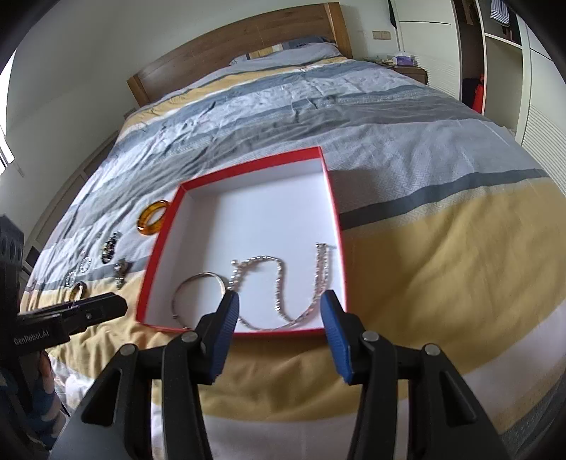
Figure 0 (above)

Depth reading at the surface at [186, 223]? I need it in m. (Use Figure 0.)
Approximately 0.291 meters.
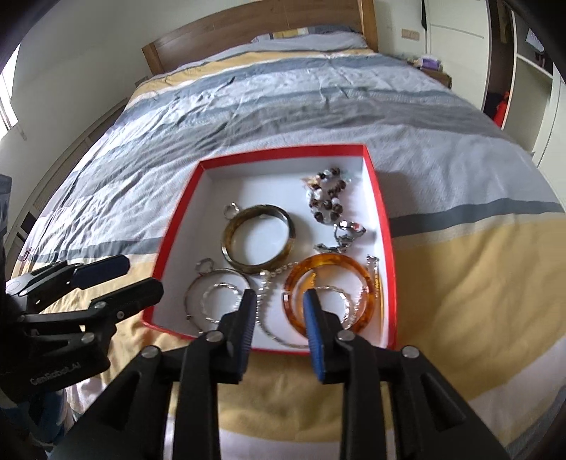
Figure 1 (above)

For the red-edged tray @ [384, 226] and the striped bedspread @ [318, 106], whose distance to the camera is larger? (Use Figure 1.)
The striped bedspread.
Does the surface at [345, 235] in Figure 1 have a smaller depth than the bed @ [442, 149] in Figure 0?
Yes.
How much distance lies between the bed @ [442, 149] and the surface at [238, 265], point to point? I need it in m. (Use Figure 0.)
Approximately 0.331 meters.
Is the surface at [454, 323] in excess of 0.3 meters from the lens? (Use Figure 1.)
No.
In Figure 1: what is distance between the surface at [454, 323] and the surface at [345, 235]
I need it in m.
Approximately 0.133 meters.
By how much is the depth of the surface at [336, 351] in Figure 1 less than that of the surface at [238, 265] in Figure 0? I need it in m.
0.153 meters.
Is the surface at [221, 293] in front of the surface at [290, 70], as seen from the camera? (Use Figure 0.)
Yes.
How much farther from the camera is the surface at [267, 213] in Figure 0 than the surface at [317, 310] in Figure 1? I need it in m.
0.160 meters.
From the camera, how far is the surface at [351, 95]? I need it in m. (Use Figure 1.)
Approximately 0.407 meters.
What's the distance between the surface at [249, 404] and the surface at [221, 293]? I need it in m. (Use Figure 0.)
Approximately 0.115 meters.
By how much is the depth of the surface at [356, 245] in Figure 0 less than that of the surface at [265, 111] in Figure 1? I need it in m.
0.208 meters.
